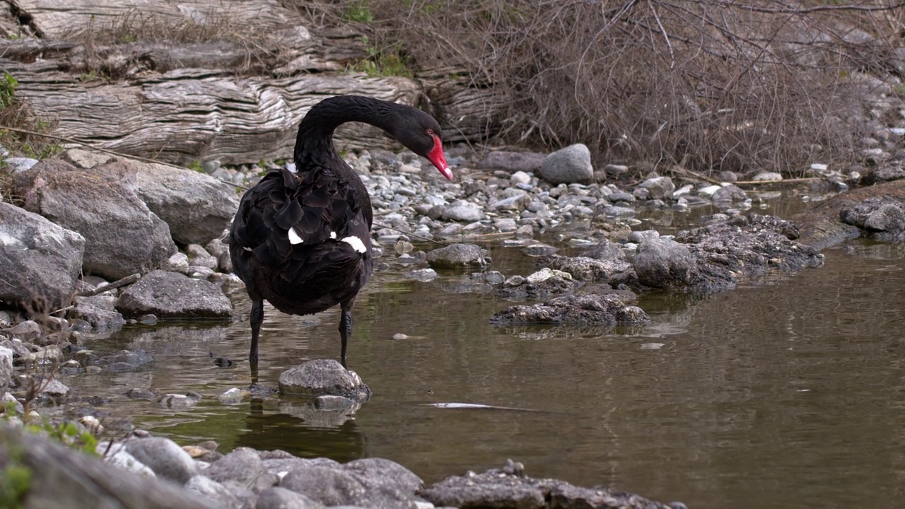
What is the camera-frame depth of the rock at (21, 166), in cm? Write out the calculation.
Edges: (5, 165), (38, 161)
Real span parallel to the image plane ~ 24.0 cm
Apparent span = sqrt((38 - 5)**2 + (165 - 161)**2) = 33 px
Focal length ~ 2070 px
Depth = focal length * real span / apparent span = 2070 * 24.0 / 33 = 1505.5 cm
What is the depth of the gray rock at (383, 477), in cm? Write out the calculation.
Edges: (343, 468), (424, 483)
Real span parallel to the image plane ~ 25.7 cm
Apparent span = sqrt((424 - 343)**2 + (483 - 468)**2) = 82 px
Depth = focal length * real span / apparent span = 2070 * 25.7 / 82 = 648.8 cm
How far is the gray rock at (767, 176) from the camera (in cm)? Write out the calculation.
Edges: (752, 177), (782, 177)
Real span parallel to the image plane ~ 34.4 cm
Apparent span = 782 - 752 = 30 px
Depth = focal length * real span / apparent span = 2070 * 34.4 / 30 = 2373.6 cm
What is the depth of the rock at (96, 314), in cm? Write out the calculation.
Edges: (67, 314), (122, 314)
Real span parallel to the image plane ~ 31.5 cm
Apparent span = 122 - 67 = 55 px
Depth = focal length * real span / apparent span = 2070 * 31.5 / 55 = 1185.5 cm
